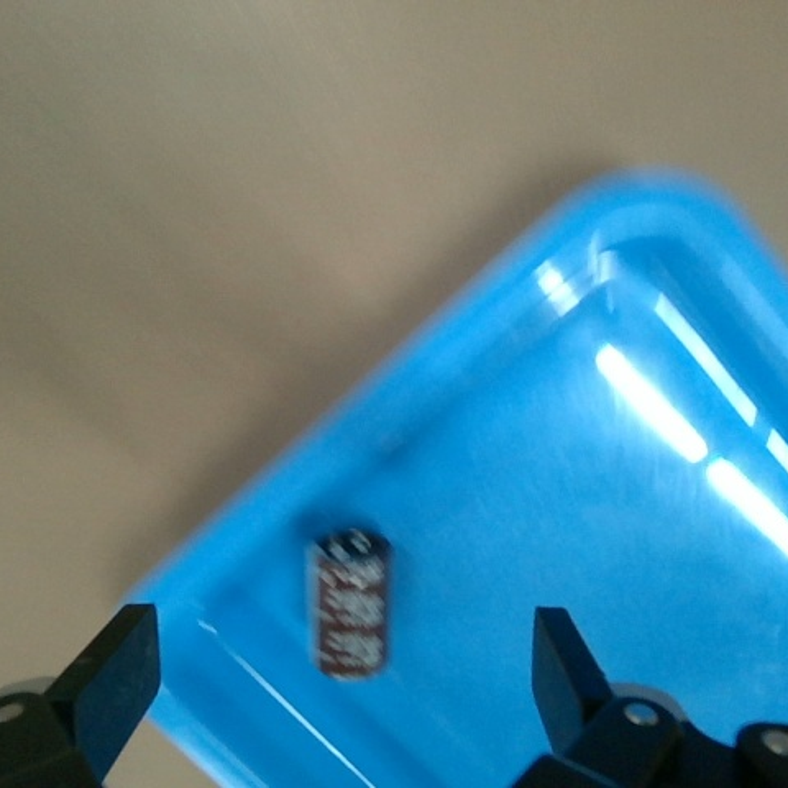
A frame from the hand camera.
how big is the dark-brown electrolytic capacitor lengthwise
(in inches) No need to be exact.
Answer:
2 in
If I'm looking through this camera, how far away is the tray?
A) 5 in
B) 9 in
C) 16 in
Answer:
B) 9 in
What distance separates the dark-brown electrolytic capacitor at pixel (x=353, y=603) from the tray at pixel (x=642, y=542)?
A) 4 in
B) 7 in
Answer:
A) 4 in
